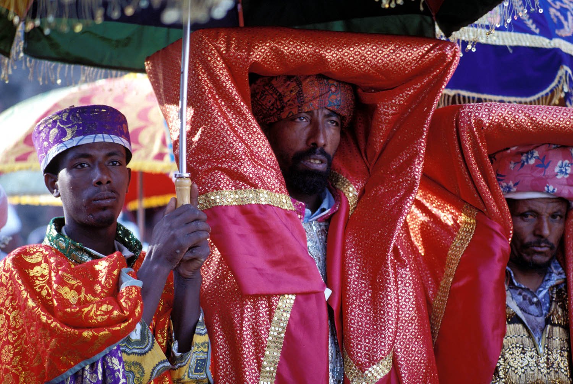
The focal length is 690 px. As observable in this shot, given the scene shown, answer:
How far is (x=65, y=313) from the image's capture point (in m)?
2.02

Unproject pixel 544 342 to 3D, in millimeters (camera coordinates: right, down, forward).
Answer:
(1156, 676, 3072)

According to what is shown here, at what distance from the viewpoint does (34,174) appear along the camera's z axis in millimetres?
6867

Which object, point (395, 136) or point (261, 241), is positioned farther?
point (395, 136)

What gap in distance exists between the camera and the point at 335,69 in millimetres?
2791

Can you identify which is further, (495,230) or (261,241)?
(495,230)

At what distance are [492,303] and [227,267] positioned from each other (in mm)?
1136

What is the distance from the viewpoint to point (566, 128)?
3.02m

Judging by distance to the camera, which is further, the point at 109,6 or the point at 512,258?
the point at 512,258

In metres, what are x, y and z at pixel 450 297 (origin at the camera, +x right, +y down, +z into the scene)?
(0.70, 0.45, 2.92)

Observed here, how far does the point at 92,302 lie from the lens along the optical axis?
6.78 ft

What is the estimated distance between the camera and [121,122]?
262 cm

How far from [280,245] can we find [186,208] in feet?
1.39

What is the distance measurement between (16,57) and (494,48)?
2.42 meters

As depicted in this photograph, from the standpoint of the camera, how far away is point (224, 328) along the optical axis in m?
2.44

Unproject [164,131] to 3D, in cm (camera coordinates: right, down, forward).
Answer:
(-96, -48, 540)

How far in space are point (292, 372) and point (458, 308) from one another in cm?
85

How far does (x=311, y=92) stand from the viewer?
9.47ft

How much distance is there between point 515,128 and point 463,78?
0.82 meters

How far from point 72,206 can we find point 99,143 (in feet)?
0.82

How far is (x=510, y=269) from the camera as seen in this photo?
3.21 m
